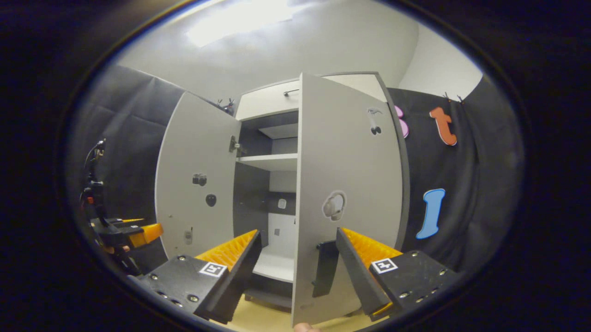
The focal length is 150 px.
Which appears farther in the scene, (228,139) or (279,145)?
(279,145)

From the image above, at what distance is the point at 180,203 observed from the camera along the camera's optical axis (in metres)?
0.254

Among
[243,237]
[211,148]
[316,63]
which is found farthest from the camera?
[316,63]

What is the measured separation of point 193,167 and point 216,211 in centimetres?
16.0

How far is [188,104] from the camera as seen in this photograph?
268mm

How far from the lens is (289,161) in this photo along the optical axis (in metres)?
0.482

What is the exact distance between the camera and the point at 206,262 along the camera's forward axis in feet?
0.221

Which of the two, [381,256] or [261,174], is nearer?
[381,256]

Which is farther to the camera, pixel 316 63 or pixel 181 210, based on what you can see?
pixel 316 63

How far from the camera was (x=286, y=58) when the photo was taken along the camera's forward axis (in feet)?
4.364

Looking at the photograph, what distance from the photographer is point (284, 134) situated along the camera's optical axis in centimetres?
68.8

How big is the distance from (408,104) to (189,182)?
1095 millimetres

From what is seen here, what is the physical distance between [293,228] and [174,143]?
625mm

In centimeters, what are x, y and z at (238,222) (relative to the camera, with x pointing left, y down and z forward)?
(20.2, 21.1, 46.5)

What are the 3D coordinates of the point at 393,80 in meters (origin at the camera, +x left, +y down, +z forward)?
(-1.382, -1.442, 1.426)

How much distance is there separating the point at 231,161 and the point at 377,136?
429 mm

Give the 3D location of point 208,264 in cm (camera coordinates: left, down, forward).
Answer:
(5.8, 7.2, 6.6)

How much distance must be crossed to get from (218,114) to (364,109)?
405 millimetres

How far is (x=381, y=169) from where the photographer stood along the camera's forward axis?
10.99 inches

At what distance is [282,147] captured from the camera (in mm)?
731

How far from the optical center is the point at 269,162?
0.503 m

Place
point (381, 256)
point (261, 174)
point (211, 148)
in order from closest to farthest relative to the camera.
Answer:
point (381, 256)
point (211, 148)
point (261, 174)

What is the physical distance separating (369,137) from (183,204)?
17.57 inches
